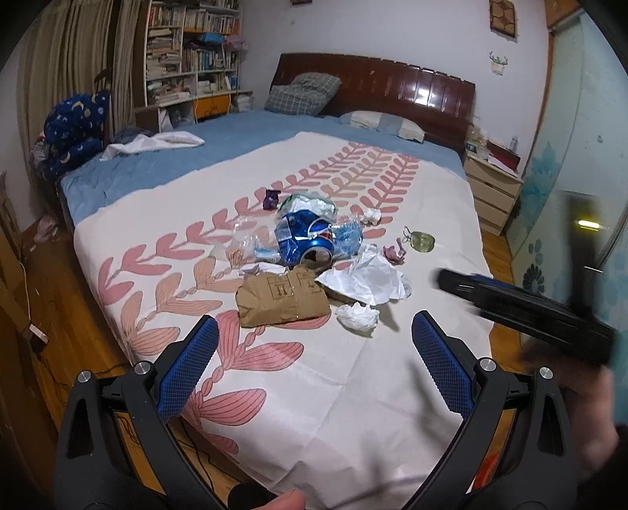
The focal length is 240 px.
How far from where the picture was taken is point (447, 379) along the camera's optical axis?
0.229 ft

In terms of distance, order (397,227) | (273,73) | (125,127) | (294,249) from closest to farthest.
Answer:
(294,249)
(397,227)
(125,127)
(273,73)

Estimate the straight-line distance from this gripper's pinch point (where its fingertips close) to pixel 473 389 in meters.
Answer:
0.091

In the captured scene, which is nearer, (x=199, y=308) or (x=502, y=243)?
(x=199, y=308)

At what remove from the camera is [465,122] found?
1.330m

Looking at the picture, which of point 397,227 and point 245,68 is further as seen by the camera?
point 245,68

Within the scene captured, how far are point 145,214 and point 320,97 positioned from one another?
5.287 feet

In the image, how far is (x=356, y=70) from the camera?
4.972 feet

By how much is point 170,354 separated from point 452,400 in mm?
105

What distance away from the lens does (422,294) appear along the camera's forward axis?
0.325 m

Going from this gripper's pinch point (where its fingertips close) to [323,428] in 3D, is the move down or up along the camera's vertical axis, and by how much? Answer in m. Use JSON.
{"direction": "down", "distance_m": 0.110}

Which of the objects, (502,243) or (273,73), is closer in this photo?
(502,243)

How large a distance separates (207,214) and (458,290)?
1.508ft

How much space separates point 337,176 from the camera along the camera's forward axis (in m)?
0.695

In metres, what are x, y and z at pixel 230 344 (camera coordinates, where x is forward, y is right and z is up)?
(0.216, -0.082, -0.091)

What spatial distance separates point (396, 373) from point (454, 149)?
178.6 cm

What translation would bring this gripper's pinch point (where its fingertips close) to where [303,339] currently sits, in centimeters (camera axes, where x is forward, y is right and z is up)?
(10.6, -0.9, -5.4)

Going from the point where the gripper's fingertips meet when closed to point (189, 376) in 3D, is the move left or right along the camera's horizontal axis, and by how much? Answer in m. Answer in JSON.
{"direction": "left", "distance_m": 0.047}

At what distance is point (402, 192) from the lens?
2.136 ft

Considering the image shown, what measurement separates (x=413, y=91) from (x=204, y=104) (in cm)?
171.6

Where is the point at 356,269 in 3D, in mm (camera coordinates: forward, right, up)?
(291, 53, -21)

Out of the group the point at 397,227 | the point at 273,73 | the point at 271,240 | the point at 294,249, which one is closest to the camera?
the point at 294,249

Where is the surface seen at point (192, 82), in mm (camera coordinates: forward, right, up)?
(1619, -1130, 1585)

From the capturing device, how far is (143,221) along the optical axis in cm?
39.4

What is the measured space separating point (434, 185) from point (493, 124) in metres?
1.407

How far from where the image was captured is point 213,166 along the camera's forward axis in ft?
2.250

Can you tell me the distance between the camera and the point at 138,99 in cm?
130.4
